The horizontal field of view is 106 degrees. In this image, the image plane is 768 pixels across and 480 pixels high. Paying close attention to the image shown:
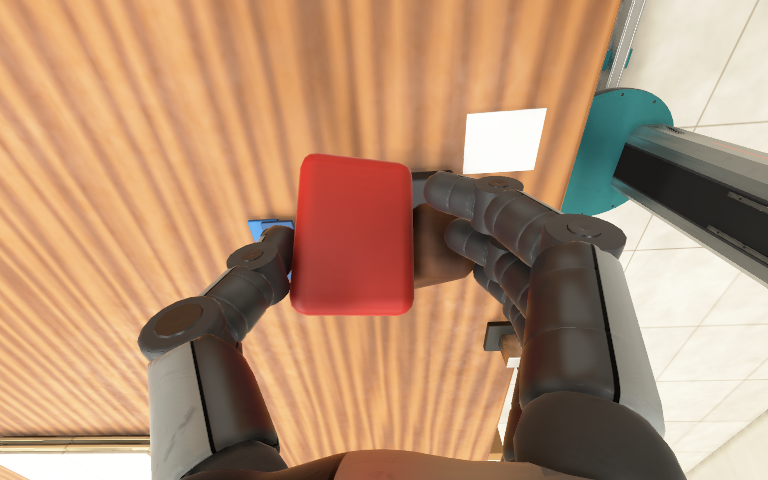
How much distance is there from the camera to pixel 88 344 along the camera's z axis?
73.3 cm

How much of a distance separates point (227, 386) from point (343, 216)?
0.252ft

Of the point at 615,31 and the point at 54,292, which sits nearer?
the point at 54,292

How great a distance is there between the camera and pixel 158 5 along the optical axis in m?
0.35

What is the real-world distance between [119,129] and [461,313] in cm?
68.7

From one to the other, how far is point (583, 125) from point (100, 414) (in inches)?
58.97

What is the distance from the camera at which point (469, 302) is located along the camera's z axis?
2.034 feet

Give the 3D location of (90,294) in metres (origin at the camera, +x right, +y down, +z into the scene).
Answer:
(-0.640, 0.119, 0.634)

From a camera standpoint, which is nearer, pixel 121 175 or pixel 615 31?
pixel 121 175

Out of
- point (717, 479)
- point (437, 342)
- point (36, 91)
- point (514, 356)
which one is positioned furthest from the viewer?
point (717, 479)

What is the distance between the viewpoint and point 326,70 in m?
0.39

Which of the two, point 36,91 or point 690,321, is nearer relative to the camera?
point 36,91

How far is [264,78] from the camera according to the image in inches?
15.55

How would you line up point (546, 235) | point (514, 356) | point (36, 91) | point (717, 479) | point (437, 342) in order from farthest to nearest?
1. point (717, 479)
2. point (437, 342)
3. point (514, 356)
4. point (36, 91)
5. point (546, 235)

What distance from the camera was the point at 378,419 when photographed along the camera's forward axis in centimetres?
91.2

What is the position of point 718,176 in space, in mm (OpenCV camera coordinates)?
(774, -147, 672)

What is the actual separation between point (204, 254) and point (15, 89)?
333 mm

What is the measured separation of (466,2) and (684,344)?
2562 millimetres

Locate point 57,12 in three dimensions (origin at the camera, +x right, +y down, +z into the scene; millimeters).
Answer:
(-405, -282, 360)

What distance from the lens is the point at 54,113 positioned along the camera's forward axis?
42.7 cm

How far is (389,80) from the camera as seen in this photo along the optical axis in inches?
15.46

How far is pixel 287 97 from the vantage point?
40.7 cm

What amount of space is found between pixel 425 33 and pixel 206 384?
1.397 feet
